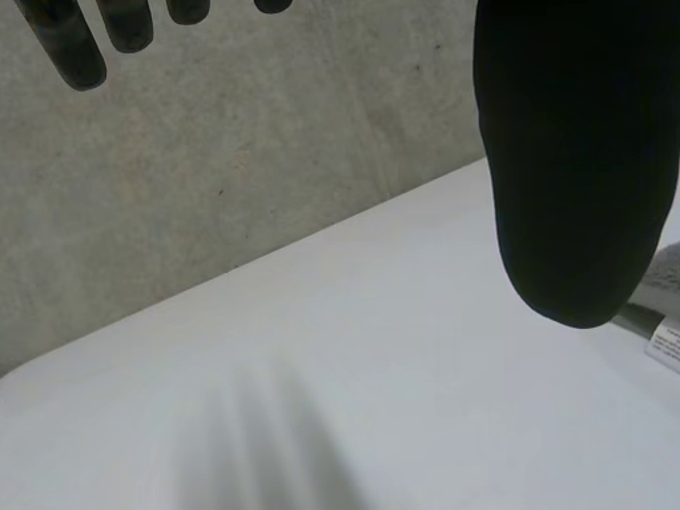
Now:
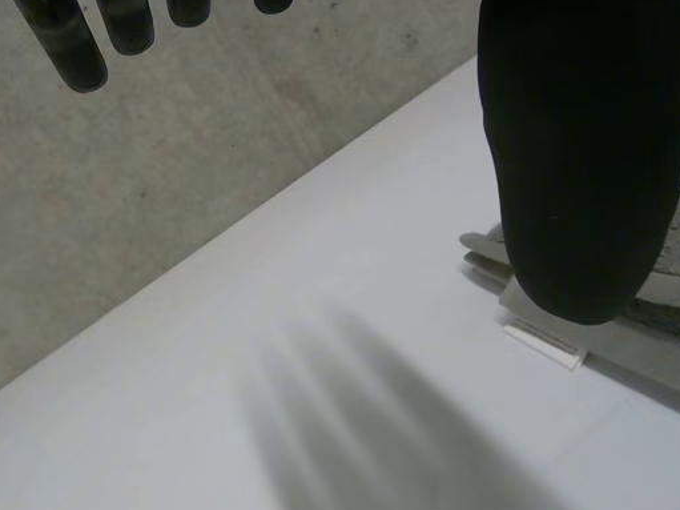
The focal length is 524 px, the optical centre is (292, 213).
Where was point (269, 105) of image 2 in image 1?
[358, 131]
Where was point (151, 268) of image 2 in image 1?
[211, 266]
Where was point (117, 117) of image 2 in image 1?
[213, 113]
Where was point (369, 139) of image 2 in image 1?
[449, 182]
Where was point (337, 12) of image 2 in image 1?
[440, 55]
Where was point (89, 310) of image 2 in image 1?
[143, 295]
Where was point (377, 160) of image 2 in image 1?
[459, 202]
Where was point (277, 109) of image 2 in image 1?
[364, 136]
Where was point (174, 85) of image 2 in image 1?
[273, 94]
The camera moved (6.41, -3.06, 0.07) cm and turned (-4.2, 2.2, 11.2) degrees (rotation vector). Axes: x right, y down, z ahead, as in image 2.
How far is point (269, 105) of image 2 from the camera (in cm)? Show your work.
Match in image 1: (358, 131)
Lens distortion: small
Corrected for the turn = (358, 131) rotated by (4.2, -2.2, -11.2) degrees = (317, 82)
Shift in x = 317 − 269 = 48 px
Pixels from centre = 317 − 292 = 25 px
Depth = (focal length × move right − pixels from centre × move ahead) / shift = (524 × 6.41 − 25 × 0.07) / 48 = (3358.84 − 1.75) / 48 = 3357.09 / 48 = 69.9 cm
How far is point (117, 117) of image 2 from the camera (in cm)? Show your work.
Match in image 1: (213, 113)
Lens distortion: small
Corrected for the turn = (213, 113) rotated by (4.2, -2.2, -11.2) degrees = (169, 92)
Shift in x = 169 − 117 = 52 px
Pixels from centre = 169 − 292 = -123 px
Depth = (focal length × move right − pixels from centre × move ahead) / shift = (524 × 6.41 − (-123) × 0.07) / 52 = (3358.84 − (-8.61)) / 52 = 3367.45 / 52 = 64.8 cm
